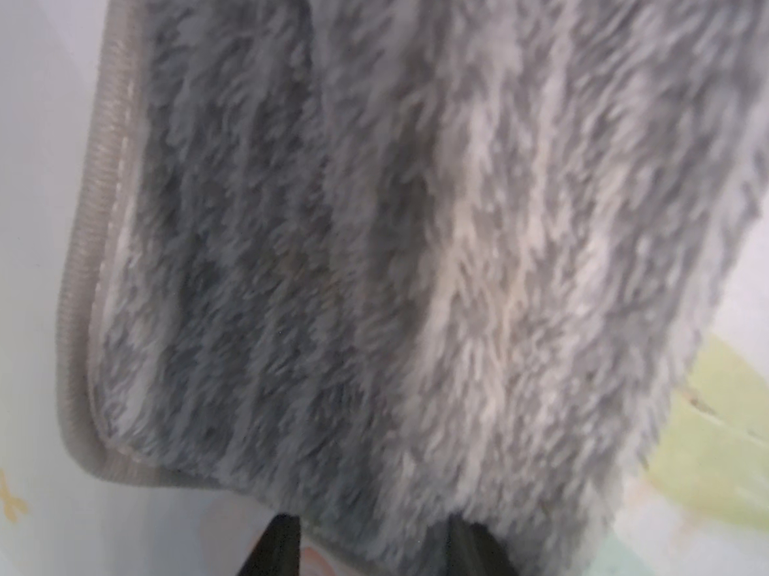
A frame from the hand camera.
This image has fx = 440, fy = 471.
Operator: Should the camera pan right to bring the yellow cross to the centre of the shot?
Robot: No
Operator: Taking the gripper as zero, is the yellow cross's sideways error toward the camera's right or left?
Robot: Left
